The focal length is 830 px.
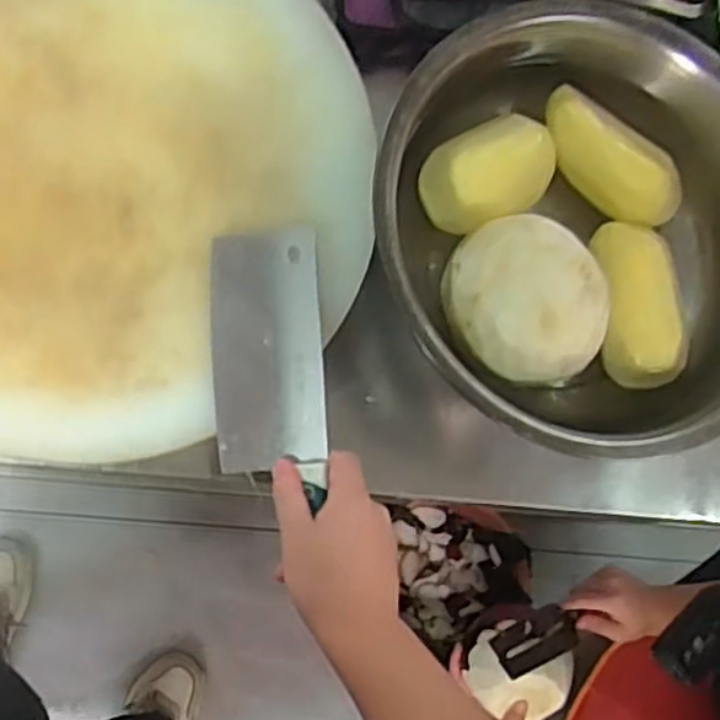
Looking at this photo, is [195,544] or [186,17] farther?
[195,544]

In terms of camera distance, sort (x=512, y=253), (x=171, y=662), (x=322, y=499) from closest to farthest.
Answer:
1. (x=322, y=499)
2. (x=512, y=253)
3. (x=171, y=662)

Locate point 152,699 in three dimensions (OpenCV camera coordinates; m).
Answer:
(-0.331, 0.545, 1.259)

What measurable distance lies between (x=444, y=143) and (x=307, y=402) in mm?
243

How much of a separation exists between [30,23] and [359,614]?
50.4 cm

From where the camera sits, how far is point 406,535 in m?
1.323

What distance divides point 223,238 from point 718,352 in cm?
40.8

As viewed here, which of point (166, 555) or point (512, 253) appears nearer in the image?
point (512, 253)

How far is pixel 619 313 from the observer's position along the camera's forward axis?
2.312 feet

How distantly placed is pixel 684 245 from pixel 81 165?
51.9 cm

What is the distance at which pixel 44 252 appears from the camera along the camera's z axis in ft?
1.985

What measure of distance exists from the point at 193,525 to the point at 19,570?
0.983 ft

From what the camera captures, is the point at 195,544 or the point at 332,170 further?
the point at 195,544

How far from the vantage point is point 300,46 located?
690 millimetres

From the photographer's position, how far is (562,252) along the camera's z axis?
2.095 ft

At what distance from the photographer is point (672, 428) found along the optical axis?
64.5cm

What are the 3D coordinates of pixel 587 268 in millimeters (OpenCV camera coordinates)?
(166, -65, 644)

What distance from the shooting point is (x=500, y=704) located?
1.021 metres

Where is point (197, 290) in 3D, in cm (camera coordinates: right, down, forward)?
(-12.5, -5.2, 63.1)

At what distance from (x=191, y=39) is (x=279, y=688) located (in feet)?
3.497

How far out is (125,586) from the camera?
52.48 inches

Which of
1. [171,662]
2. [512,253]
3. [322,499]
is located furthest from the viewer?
[171,662]

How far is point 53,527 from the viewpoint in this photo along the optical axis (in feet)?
4.280
